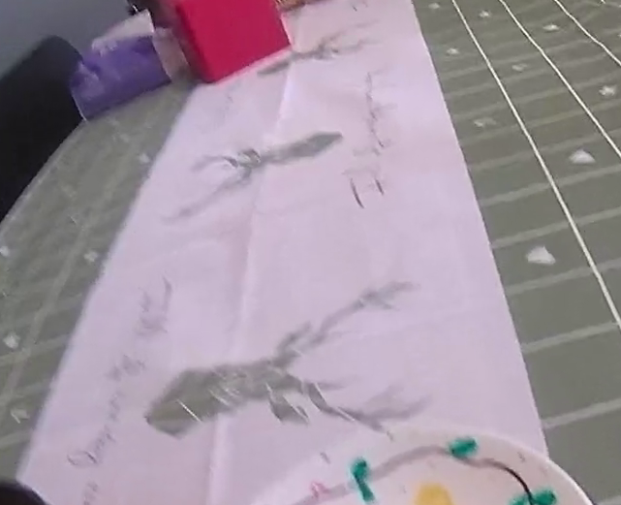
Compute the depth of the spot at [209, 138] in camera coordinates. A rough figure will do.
725 mm.
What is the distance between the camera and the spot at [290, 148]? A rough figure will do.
620 mm.
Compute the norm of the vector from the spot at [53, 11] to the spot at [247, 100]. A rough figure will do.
674 mm.
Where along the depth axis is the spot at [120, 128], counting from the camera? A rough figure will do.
903 mm.
